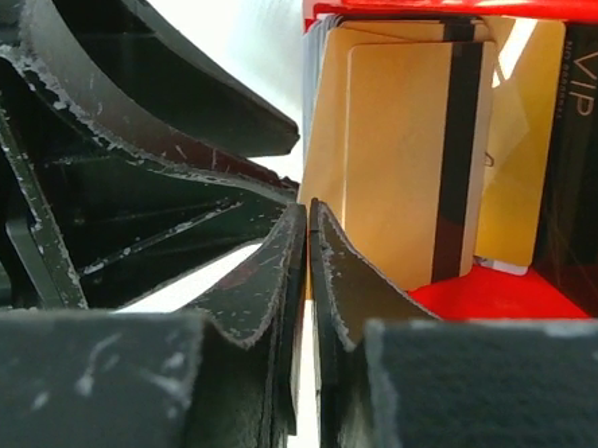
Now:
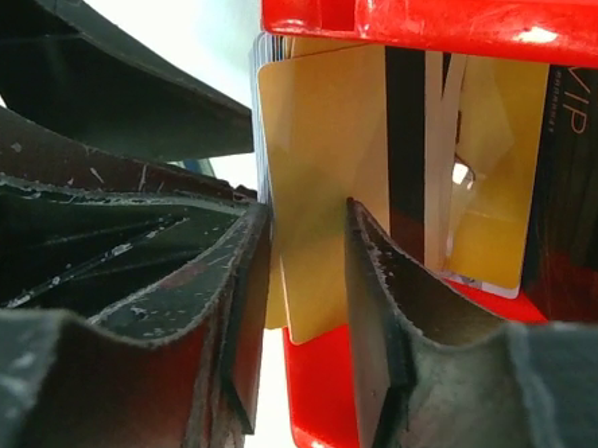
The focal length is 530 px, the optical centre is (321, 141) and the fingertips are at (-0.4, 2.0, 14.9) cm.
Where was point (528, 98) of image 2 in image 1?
[542, 89]
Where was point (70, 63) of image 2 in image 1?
[141, 61]
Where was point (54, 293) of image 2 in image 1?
[119, 265]
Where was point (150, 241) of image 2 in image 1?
[204, 223]
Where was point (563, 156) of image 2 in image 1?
[571, 138]
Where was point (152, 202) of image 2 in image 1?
[221, 182]
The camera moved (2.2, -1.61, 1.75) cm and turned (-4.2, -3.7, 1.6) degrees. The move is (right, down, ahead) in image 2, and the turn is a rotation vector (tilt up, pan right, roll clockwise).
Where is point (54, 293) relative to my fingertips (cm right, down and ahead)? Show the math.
Same point in image 1: (119, 265)
Lens distortion: small
Corrected for the turn = (119, 265) rotated by (4.2, 3.7, -1.6) degrees = (163, 227)
Shift in x = 163 - 54 = 109 px
Pixels from centre = 163 - 321 = -158 px
Depth = (focal length · move right - pixels from centre · move ahead) / shift = (530 · 2.2 - (-158) · 1.75) / 109 = (1166 - (-276.5)) / 109 = 1442.5 / 109 = 13.2 cm
Right of the camera = (x - centre x) · depth / focal length = (54 - 321) · 13.2 / 530 = -6.6 cm
Down from the camera = (y - centre y) · depth / focal length = (293 - 141) · 13.2 / 530 = 3.8 cm
Offset = (right, down, depth) - fingertips = (-6.6, 3.8, 13.2) - (-0.4, 2.0, 14.9) = (-6.2, 1.8, -1.7) cm
If I closed now, would that point be between the fingertips? no
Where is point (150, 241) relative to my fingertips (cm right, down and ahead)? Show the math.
Same point in image 1: (204, 223)
Lens distortion: small
Corrected for the turn = (204, 223) rotated by (4.2, 3.7, -1.6) degrees = (242, 186)
Shift in x = 242 - 150 = 92 px
Pixels from centre = 242 - 321 = -79 px
Depth = (focal length · move right - pixels from centre · move ahead) / shift = (530 · 2.2 - (-79) · 1.75) / 92 = (1166 - (-138.25)) / 92 = 1304.25 / 92 = 14.2 cm
Right of the camera = (x - centre x) · depth / focal length = (150 - 321) · 14.2 / 530 = -4.6 cm
Down from the camera = (y - centre y) · depth / focal length = (241 - 141) · 14.2 / 530 = 2.7 cm
Offset = (right, down, depth) - fingertips = (-4.6, 2.7, 14.2) - (-0.4, 2.0, 14.9) = (-4.2, 0.7, -0.7) cm
If I closed now, would that point be between the fingertips? maybe
